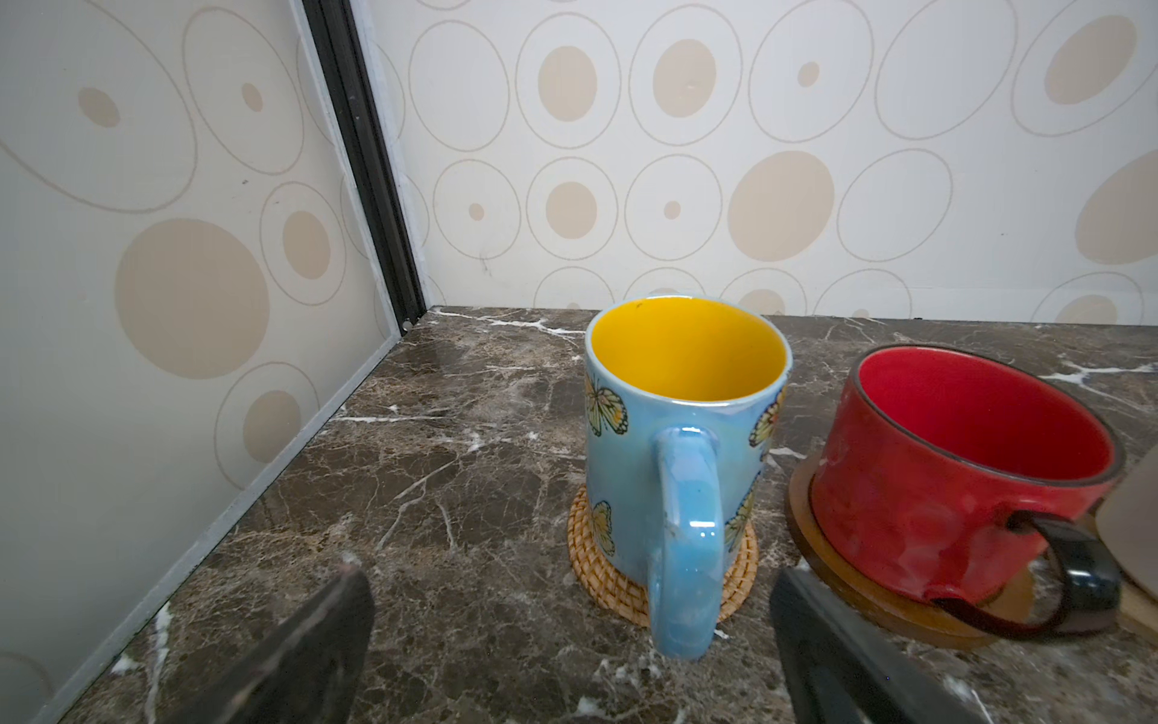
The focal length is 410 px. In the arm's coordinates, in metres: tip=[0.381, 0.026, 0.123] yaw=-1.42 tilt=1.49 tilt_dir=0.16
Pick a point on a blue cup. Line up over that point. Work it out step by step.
Blue cup: at (689, 363)
Going straight down, the gripper lands: below the image
Error right in the image ≈ 0.060 m
Error up in the image ≈ 0.124 m
Image right, in the arm's axes = (cos(yaw), sin(yaw)) = (cos(-1.42), sin(-1.42)) = (0.150, -0.989)
Image up, in the arm's axes = (-sin(yaw), cos(yaw)) = (0.989, 0.150)
Move = error right × image right + error up × image up = 0.060 × (0.150, -0.989) + 0.124 × (0.989, 0.150) = (0.132, -0.041) m
Goal = tip + move = (0.381, 0.026) + (0.132, -0.041) = (0.513, -0.015) m
Distance to move = √(0.132² + (-0.041)²) = 0.138 m
Lined up before the move (within 0.02 m)? 0.138 ≥ 0.02, so no
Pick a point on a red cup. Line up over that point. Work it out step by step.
Red cup: at (938, 426)
Going straight down, the gripper lands: below the image
Error right in the image ≈ 0.199 m
Error up in the image ≈ 0.116 m
Image right, in the arm's axes = (cos(yaw), sin(yaw)) = (cos(-1.42), sin(-1.42)) = (0.150, -0.989)
Image up, in the arm's axes = (-sin(yaw), cos(yaw)) = (0.989, 0.150)
Move = error right × image right + error up × image up = 0.199 × (0.150, -0.989) + 0.116 × (0.989, 0.150) = (0.145, -0.179) m
Goal = tip + move = (0.381, 0.026) + (0.145, -0.179) = (0.526, -0.153) m
Distance to move = √(0.145² + (-0.179)²) = 0.230 m
Lined up before the move (within 0.02 m)? 0.230 ≥ 0.02, so no
